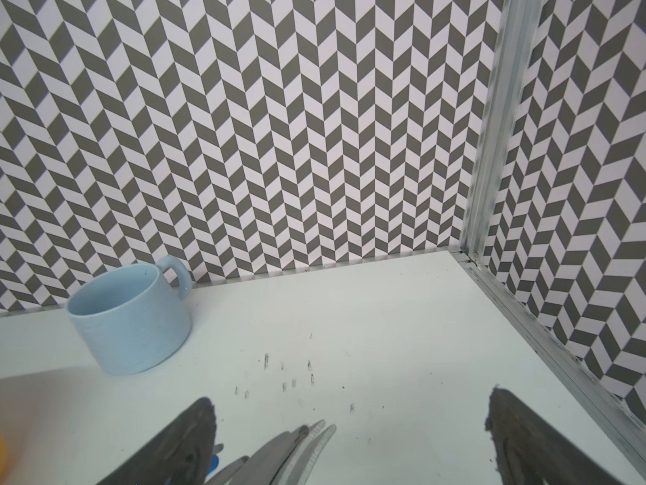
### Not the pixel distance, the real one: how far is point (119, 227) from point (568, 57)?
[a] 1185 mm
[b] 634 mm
b

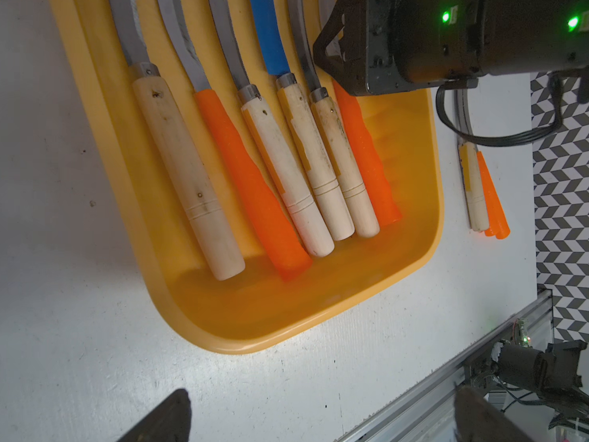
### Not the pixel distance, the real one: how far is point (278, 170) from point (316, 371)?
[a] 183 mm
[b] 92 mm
a

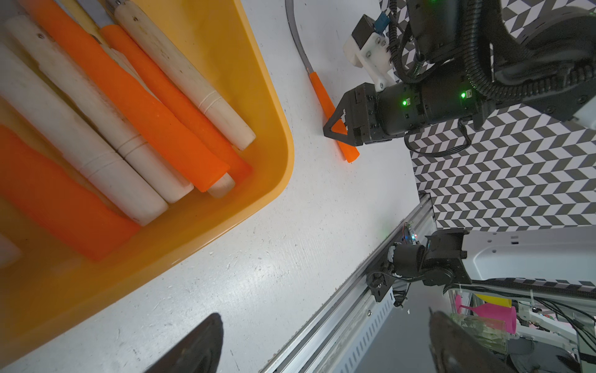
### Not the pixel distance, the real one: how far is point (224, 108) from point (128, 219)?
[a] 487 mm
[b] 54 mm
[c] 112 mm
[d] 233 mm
c

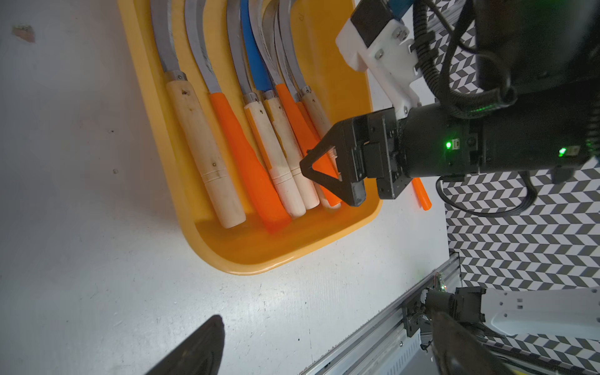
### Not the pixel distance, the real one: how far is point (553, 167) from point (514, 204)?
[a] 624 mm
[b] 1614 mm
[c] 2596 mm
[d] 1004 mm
a

